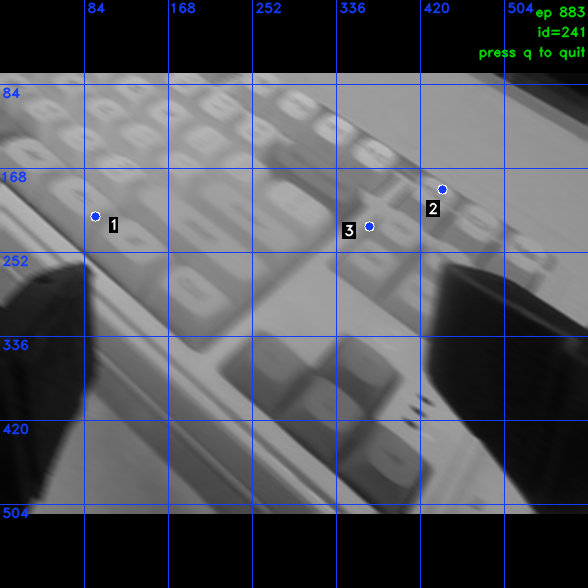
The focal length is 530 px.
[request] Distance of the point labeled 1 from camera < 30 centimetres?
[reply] yes
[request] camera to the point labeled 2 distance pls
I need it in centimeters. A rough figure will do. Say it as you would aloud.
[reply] twenty-one centimetres
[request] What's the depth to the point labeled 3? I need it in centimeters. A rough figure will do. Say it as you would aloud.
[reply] nineteen centimetres
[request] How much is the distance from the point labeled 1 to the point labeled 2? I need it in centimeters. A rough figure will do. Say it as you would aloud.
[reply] thirteen centimetres
